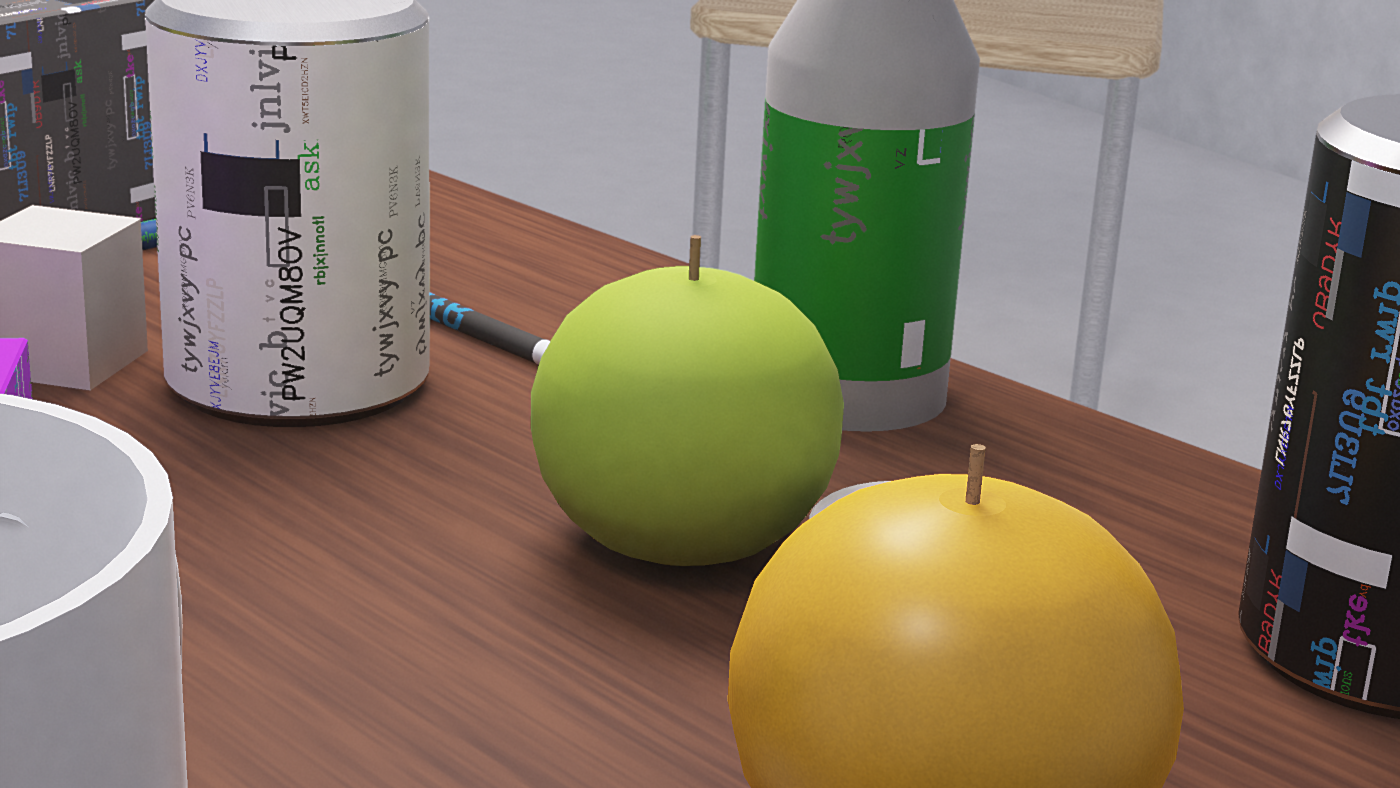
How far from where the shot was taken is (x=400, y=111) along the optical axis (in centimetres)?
53.7

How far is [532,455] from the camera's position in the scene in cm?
54.4

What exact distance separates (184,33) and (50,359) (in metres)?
0.110

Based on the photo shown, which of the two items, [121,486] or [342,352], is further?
[342,352]

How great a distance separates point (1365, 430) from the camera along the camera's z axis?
16.37 inches

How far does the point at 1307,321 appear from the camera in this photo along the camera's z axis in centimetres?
42.6

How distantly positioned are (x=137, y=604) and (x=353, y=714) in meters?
0.181

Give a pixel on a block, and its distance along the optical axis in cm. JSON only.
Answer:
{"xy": [73, 293], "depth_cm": 56.2}

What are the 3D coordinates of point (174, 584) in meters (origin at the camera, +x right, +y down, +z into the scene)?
(-0.066, 0.024, 0.257)

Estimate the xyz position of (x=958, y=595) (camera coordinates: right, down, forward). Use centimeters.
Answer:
(4.2, 3.3, 33.1)

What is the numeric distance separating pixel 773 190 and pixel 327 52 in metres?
0.126

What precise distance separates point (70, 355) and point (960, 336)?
1.964 metres

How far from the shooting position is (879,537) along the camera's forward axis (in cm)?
34.3

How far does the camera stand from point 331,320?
21.34 inches

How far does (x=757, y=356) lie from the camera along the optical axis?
0.455 m

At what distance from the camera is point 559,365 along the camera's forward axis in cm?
46.6

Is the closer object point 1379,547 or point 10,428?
point 10,428

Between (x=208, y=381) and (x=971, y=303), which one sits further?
(x=971, y=303)
